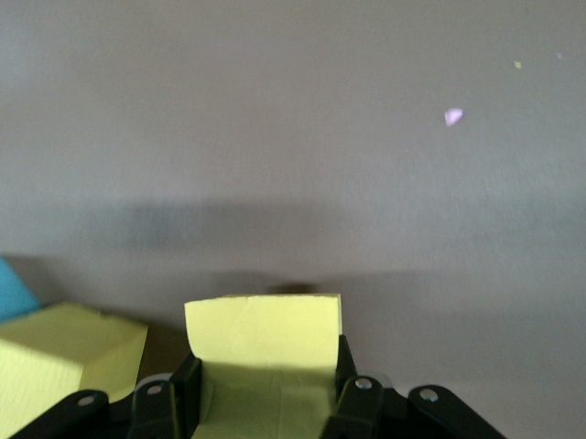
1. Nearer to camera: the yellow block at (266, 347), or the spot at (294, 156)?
Going with the yellow block at (266, 347).
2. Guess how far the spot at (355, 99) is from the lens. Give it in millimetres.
The camera is 212 millimetres from the spot at (355, 99).
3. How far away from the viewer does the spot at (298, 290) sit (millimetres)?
Approximately 217 millimetres.
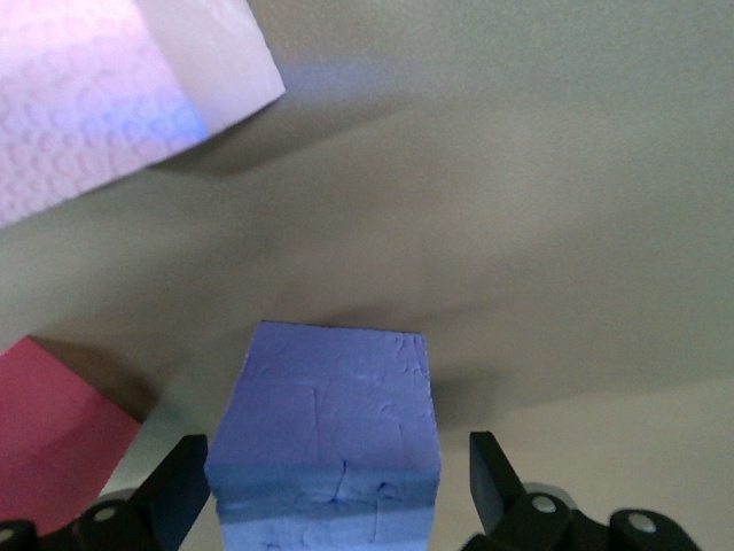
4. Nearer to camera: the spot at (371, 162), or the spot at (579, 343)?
Going with the spot at (371, 162).
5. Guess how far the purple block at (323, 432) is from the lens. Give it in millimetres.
The camera is 115 millimetres from the purple block at (323, 432).
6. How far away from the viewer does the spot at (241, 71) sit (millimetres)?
Approximately 94 millimetres.
